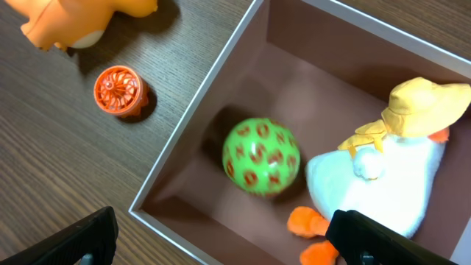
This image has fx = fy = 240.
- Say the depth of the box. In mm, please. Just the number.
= 246
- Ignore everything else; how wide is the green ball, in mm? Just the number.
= 61
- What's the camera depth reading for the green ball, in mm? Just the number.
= 177
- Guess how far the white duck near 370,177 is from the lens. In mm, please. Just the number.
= 160
